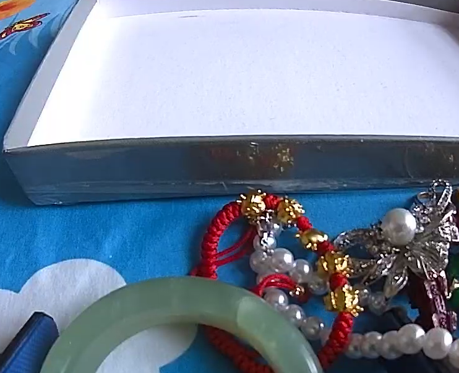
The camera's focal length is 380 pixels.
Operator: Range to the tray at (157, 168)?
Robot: Maybe 12.8 cm.
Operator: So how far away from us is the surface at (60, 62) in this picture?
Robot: Its depth is about 17.0 cm.
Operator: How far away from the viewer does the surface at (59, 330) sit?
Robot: 11.0 cm, roughly.
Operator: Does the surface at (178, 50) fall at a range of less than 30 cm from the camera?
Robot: Yes.
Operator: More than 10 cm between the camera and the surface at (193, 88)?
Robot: Yes.
